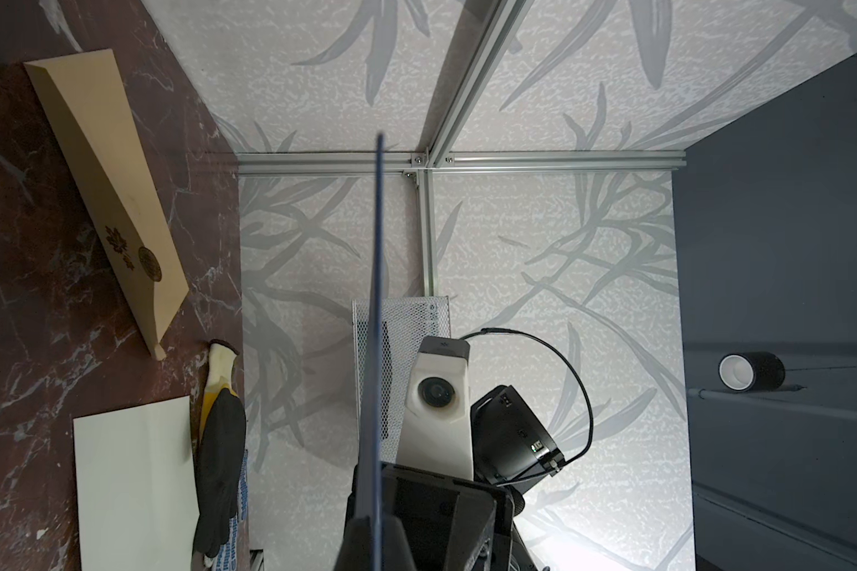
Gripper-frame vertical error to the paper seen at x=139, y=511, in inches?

7.3 inches down

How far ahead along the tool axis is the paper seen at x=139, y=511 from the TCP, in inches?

6.1 inches

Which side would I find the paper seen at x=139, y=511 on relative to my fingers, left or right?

left

